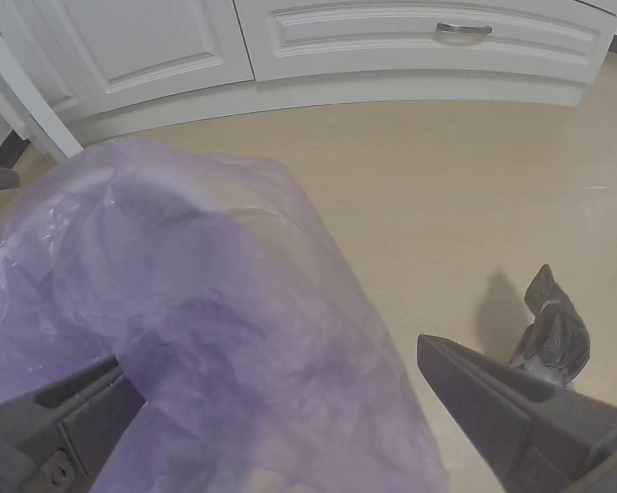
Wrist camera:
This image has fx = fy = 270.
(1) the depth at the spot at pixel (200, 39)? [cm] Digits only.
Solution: 37.2
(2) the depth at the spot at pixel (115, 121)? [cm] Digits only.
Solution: 53.1
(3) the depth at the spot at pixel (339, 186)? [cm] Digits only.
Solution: 42.2
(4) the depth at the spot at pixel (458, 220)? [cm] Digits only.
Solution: 37.1
